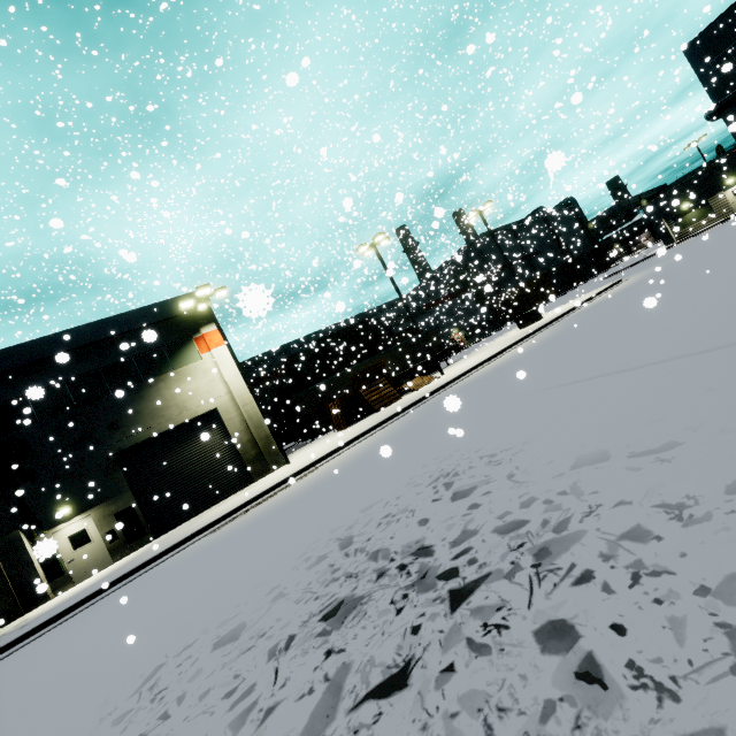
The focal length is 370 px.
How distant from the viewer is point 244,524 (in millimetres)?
10859

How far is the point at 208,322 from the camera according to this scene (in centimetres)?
2061

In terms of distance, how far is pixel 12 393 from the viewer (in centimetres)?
1669

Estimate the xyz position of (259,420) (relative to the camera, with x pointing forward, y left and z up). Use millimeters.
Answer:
(20359, 6012, -2895)

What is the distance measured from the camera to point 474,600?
116 inches

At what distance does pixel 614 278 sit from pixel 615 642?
4101cm

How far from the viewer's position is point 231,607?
211 inches

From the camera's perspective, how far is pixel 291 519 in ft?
28.3

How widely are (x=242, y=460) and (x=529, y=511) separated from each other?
60.1 ft

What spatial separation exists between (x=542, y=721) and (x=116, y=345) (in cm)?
2195

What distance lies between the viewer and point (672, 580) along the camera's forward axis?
7.41 ft

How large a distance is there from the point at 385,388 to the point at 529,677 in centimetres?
2086

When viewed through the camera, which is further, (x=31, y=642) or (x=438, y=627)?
(x=31, y=642)

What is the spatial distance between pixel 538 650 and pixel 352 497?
5772 mm

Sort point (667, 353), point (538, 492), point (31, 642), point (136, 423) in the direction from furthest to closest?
point (136, 423) → point (31, 642) → point (667, 353) → point (538, 492)

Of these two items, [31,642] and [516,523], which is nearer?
[516,523]

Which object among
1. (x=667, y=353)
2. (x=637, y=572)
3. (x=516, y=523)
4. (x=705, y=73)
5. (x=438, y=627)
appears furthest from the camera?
(x=705, y=73)

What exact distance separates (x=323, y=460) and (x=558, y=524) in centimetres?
1238

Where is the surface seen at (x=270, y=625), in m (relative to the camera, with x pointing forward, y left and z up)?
(4.24, 1.12, -2.96)

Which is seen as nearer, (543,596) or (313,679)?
(543,596)

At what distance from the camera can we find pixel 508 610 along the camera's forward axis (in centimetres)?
268

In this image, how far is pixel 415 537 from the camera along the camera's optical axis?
451 cm

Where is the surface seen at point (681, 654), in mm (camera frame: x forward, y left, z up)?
(1838, -1565, -1433)
